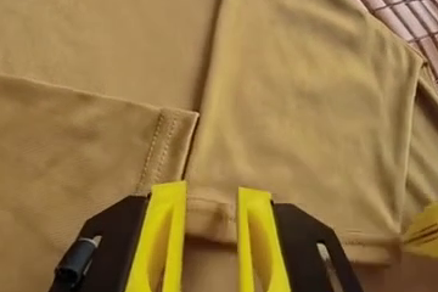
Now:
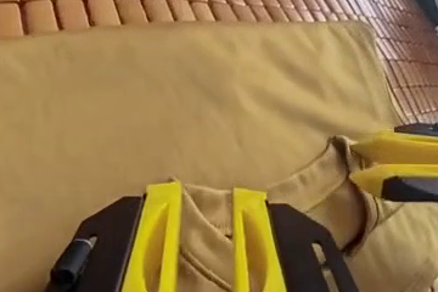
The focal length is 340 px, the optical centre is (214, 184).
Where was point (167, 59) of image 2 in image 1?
[69, 169]
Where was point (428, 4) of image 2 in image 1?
out of view
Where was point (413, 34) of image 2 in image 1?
out of view
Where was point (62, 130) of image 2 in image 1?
out of view
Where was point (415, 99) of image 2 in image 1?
out of view
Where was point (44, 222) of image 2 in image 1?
out of view
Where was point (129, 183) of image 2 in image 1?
out of view
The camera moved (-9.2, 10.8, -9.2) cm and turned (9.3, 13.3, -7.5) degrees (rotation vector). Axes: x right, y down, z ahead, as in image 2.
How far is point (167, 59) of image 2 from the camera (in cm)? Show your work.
In image 1: (69, 169)
Lens distortion: too large to triangulate
Depth ~ 26.2 cm
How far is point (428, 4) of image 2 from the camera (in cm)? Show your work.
In image 1: out of view, so can't triangulate
Depth ~ 63.8 cm
